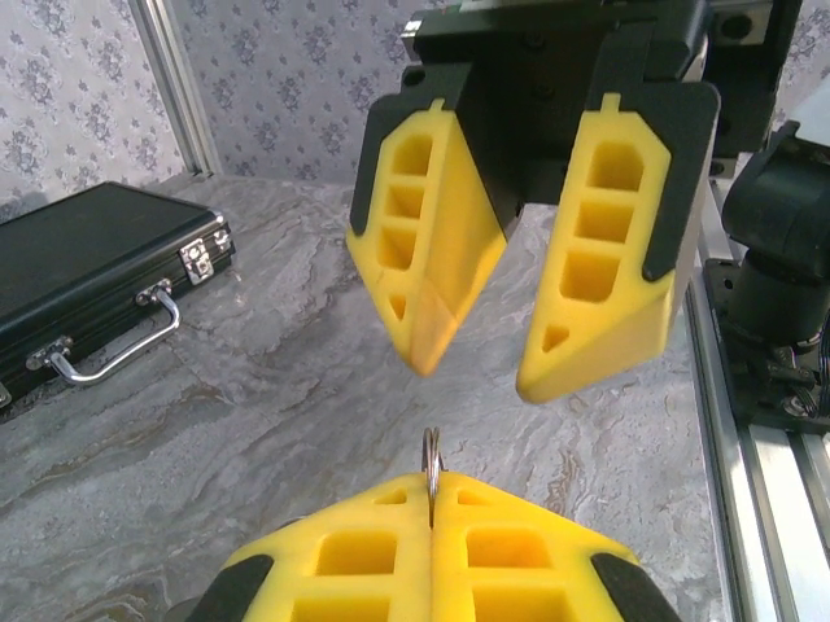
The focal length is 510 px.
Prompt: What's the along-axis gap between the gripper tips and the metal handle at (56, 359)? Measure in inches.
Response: Roughly 10.4 in.

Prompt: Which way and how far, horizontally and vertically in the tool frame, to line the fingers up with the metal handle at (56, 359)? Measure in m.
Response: Go 0.288 m to the left and 0.130 m down.

